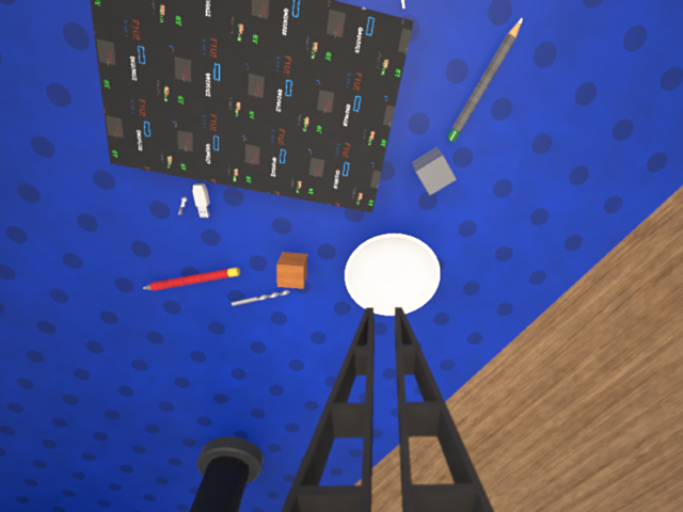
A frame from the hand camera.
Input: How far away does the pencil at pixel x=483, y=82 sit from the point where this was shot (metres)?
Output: 0.314 metres
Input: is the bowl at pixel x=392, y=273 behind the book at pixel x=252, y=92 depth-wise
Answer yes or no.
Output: Yes
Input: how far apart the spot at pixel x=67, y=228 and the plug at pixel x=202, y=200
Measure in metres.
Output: 0.150 metres
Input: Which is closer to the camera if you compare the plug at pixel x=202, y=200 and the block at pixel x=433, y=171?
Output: The block
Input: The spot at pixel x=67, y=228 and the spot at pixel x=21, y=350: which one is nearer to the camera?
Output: The spot at pixel x=67, y=228
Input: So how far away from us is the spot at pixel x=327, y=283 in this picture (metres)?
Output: 0.432 metres
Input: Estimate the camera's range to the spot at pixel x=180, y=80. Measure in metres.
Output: 0.325 metres
